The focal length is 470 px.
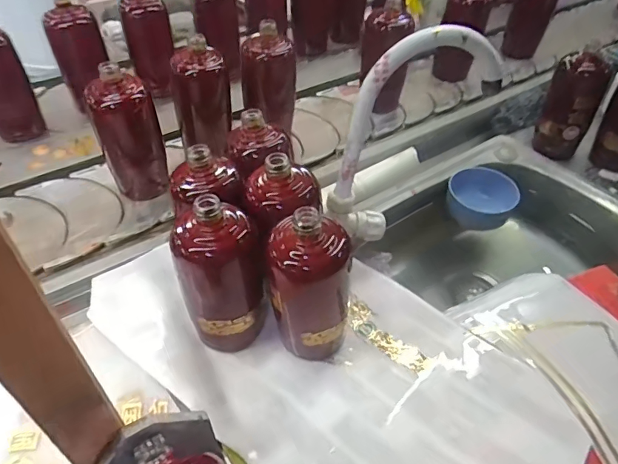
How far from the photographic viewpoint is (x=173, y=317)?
545 millimetres

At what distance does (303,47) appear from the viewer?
1.006 meters

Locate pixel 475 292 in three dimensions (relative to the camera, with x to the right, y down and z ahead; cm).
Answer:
(27.3, 9.9, 76.5)

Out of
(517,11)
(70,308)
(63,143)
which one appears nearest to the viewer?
(70,308)

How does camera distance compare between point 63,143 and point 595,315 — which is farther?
point 63,143

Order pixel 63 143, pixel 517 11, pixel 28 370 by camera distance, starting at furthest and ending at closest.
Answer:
1. pixel 517 11
2. pixel 63 143
3. pixel 28 370

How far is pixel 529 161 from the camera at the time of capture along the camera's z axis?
82.3cm

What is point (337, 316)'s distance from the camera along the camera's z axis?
476mm

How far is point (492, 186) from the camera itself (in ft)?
2.582

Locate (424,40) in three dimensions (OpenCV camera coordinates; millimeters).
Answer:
(116, -192, 468)

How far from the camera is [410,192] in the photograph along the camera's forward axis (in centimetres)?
75.4

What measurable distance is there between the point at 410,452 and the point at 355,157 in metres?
0.320

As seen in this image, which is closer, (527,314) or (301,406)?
(301,406)

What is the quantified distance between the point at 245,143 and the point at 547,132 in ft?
1.816

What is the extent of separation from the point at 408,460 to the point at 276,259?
0.230 meters

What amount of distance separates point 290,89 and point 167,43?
0.280 m

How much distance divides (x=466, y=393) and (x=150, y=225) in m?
0.446

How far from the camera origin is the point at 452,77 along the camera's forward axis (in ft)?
3.142

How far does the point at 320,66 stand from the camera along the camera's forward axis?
0.974 metres

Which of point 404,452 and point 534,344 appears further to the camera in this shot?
point 534,344

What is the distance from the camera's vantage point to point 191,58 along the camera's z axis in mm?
645

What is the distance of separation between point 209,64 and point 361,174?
272mm

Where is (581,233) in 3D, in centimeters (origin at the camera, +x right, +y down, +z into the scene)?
(47.1, 0.3, 80.3)
